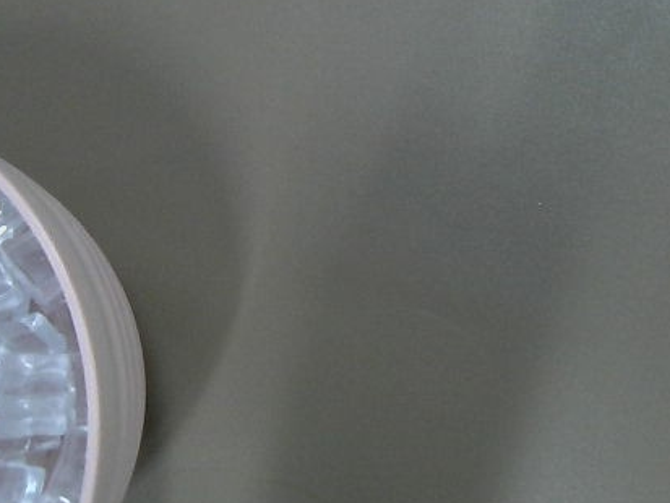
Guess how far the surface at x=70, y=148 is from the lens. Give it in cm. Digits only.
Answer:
33.3
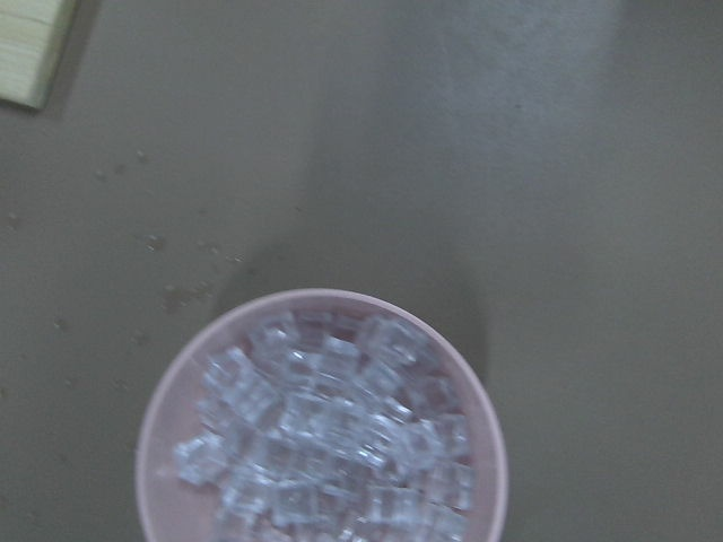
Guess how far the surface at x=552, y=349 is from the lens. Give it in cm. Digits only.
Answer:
36.2
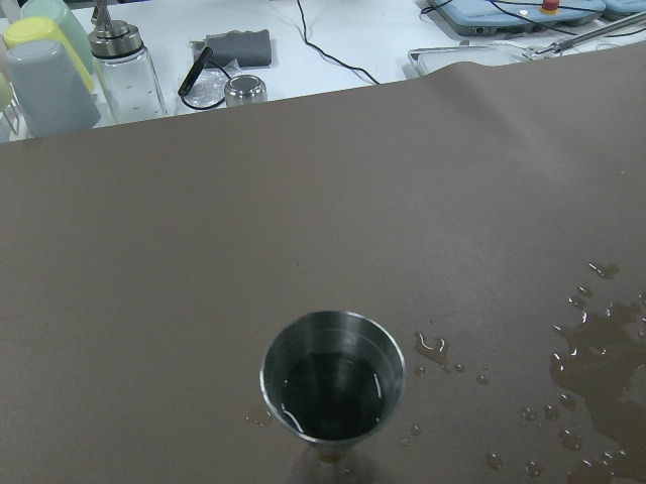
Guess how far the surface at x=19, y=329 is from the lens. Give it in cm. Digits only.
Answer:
30.0
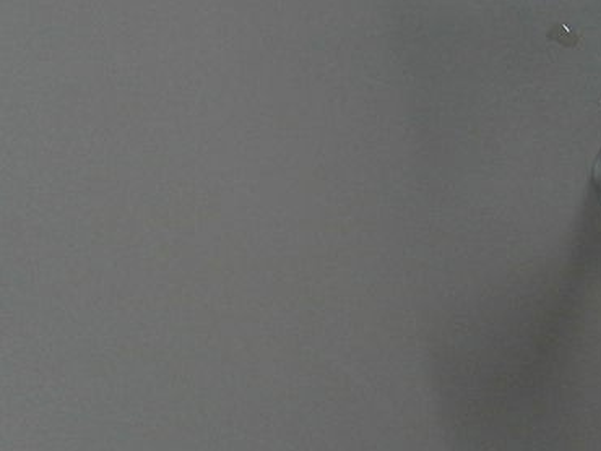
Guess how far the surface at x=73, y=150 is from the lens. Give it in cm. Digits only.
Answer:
32.9
